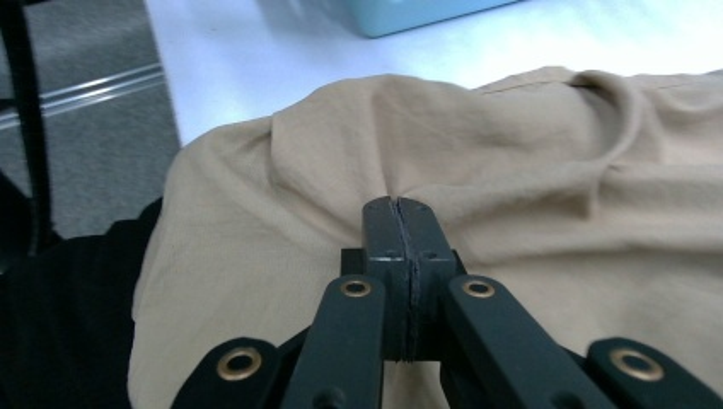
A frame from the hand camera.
The distance from the camera to the spot at pixel (442, 186) is 11.1cm.
Between the spot at pixel (282, 331) and the spot at pixel (186, 72), the one that comes first in depth is the spot at pixel (282, 331).
In this image, the depth of the spot at pixel (413, 53) is roughly 16.1cm.
The 3D distance between the spot at pixel (413, 53) and the spot at pixel (442, 186) comes to 7.8cm.
